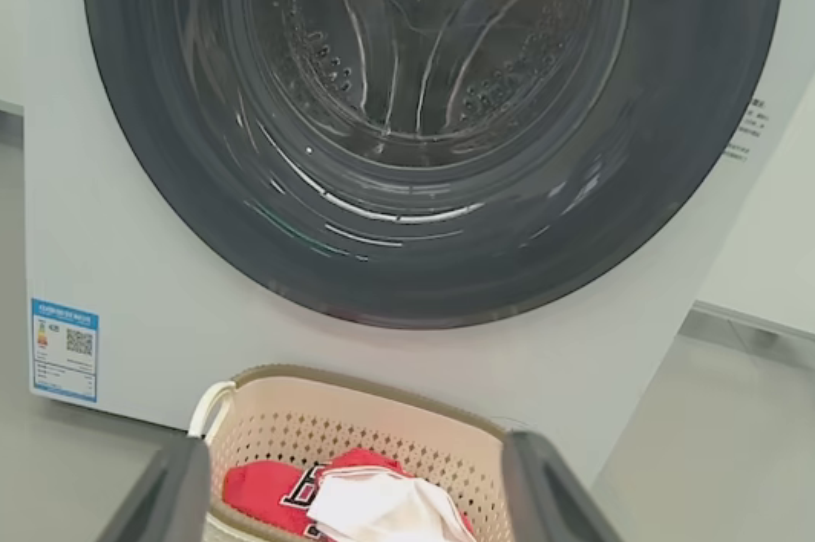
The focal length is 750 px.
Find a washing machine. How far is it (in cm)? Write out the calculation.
Location: (434, 16)
Opposite edges: (26, 132), (782, 132)
Apparent size = 782 − 26 = 756 px
Physical size ≈ 57.1 cm
Distance from the camera = focal length × physical size / apparent size = 750 × 57.1 / 756 = 56.6 cm
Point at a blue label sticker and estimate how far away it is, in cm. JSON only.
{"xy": [66, 326], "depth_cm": 68.0}
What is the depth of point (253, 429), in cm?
66.9
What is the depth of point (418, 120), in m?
0.583
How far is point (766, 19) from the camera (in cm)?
46.3
